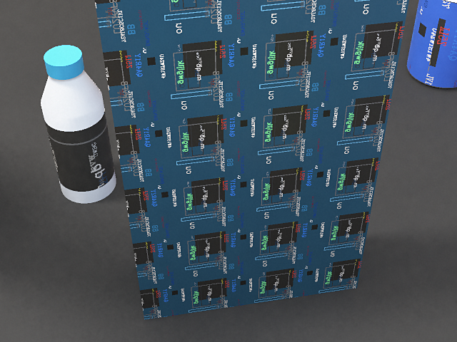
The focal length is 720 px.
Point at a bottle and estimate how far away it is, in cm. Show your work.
Location: (77, 127)
Endpoints: (47, 129), (105, 118)
Size in pixels = √((105 − 47)² + (129 − 118)²) = 59 px
Actual size ≈ 4.9 cm
Distance = focal length × actual size / size in pixels = 720 × 4.9 / 59 = 59.8 cm
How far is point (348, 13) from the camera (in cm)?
39.6
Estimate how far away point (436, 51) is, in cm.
73.8
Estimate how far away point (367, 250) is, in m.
0.605
